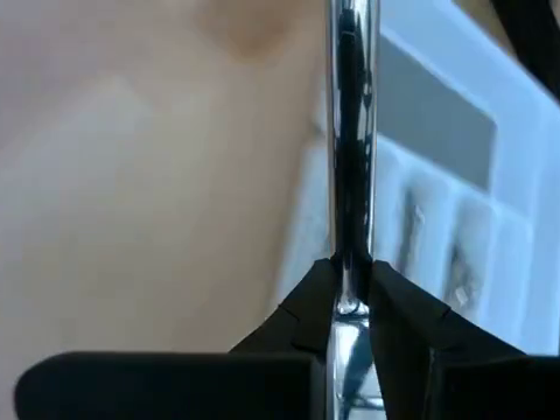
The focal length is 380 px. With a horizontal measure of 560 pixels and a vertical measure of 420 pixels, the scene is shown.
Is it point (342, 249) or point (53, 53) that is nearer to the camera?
point (342, 249)

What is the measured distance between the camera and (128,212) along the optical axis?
0.20m

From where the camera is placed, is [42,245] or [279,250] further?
[279,250]

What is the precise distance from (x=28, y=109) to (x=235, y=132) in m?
0.10

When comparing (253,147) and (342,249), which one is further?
(253,147)

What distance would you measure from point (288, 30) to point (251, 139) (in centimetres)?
8.3

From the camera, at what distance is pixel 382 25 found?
290mm

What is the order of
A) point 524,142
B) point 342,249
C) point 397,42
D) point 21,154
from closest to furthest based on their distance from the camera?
point 342,249, point 21,154, point 397,42, point 524,142

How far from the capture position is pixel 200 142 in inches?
8.82

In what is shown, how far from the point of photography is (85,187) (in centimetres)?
19.3

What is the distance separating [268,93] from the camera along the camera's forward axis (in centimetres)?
24.8

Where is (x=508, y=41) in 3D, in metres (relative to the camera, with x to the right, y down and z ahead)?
(0.259, -0.192, 0.410)

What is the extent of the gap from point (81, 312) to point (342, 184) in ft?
0.52

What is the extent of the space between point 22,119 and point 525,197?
15.52 inches

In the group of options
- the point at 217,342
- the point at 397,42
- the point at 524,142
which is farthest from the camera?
the point at 524,142

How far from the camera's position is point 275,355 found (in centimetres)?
3.6

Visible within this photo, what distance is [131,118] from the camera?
0.673 feet

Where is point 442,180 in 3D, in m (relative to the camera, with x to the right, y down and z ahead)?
(0.120, -0.022, 0.271)

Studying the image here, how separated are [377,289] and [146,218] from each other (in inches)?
6.06

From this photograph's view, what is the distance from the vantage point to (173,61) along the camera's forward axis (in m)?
0.22

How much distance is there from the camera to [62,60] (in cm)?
19.0

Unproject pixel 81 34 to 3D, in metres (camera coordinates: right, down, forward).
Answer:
(-0.099, -0.087, 0.195)

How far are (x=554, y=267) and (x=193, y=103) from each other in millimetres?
374
